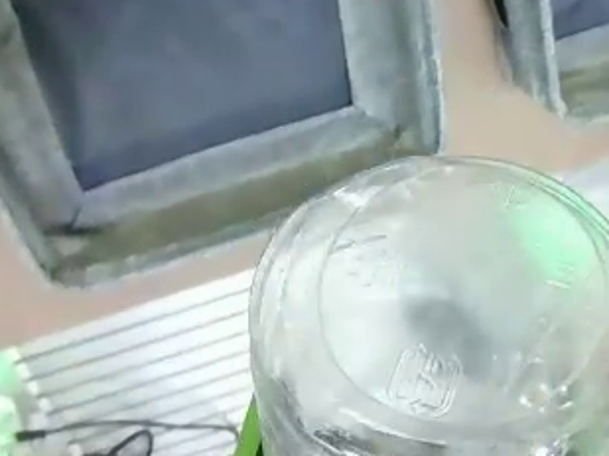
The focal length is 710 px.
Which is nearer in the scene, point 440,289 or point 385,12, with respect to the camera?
point 440,289

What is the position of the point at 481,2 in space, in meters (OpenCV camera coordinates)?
(0.129, -0.167, 0.501)

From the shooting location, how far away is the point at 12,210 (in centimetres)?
41.4

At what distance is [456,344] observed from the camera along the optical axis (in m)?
0.097

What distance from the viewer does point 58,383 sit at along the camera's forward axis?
77.5cm

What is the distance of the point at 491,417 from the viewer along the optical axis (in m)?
0.091

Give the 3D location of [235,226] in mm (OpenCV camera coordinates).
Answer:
(-47, -1, 484)

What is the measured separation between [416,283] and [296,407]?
0.025 metres

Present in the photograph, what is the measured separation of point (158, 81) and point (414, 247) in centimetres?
39.1

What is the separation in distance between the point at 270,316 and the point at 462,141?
19.08 inches

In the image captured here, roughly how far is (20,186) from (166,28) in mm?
140

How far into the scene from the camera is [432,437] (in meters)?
0.091

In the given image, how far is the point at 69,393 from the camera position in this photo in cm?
78.7

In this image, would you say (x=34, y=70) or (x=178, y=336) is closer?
(x=34, y=70)

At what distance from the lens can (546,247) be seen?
0.105 m

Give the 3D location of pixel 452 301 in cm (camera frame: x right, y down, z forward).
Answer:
(2.1, 1.1, 10.2)

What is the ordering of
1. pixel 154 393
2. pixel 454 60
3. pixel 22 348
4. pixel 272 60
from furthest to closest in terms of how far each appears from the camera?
pixel 154 393 > pixel 22 348 > pixel 454 60 > pixel 272 60

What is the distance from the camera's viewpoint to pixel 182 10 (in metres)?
0.444

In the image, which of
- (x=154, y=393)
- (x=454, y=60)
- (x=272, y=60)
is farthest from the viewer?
(x=154, y=393)

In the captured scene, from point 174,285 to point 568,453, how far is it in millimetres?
501

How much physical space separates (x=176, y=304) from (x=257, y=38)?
374 mm

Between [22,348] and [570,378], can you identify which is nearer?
[570,378]

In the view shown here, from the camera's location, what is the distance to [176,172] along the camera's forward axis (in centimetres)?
50.7
